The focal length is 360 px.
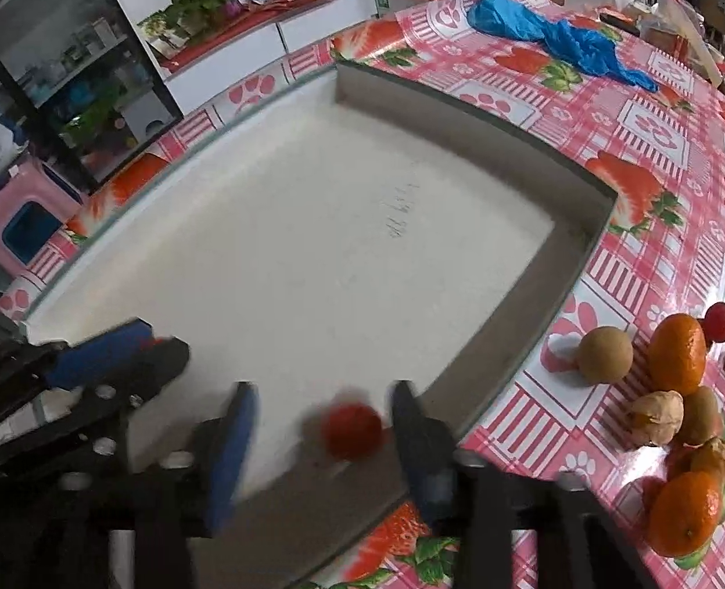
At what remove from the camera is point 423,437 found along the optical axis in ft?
0.289

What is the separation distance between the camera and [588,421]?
130mm

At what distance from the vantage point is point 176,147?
20.8 centimetres

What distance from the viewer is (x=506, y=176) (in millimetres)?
192

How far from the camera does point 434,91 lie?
7.62 inches

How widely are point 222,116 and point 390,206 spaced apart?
141mm

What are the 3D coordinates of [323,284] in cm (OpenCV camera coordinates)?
(-1.9, -0.5, 17.3)

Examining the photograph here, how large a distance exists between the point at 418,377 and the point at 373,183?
114 millimetres

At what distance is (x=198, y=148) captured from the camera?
7.76 inches

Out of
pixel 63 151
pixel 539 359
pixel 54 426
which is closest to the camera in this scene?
pixel 54 426

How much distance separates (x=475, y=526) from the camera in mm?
56

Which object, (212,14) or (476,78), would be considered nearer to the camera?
(476,78)

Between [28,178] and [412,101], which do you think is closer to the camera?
[412,101]

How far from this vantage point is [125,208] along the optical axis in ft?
0.590

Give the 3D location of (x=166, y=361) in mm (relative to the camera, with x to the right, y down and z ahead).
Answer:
(-82, 28, 133)

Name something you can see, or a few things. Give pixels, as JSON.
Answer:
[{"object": "red checked tablecloth", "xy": [637, 137]}]

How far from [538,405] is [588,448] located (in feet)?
0.110

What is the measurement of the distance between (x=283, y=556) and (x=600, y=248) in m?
0.218
